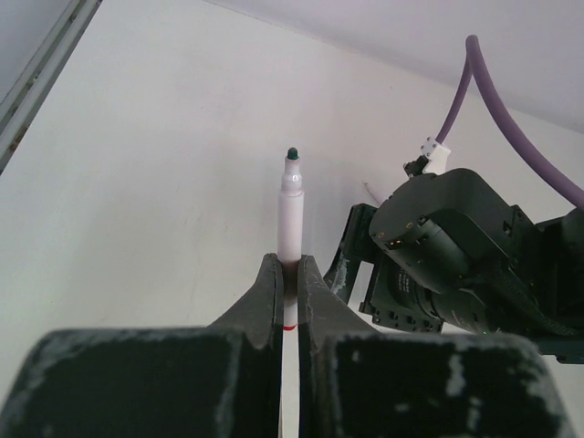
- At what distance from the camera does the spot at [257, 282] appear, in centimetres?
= 11.1
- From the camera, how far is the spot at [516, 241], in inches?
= 7.8
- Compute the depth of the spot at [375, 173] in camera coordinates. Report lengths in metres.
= 0.561
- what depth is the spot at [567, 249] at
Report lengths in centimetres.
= 19.2
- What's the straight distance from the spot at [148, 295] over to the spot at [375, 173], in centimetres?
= 37.2
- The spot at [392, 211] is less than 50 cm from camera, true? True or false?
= True
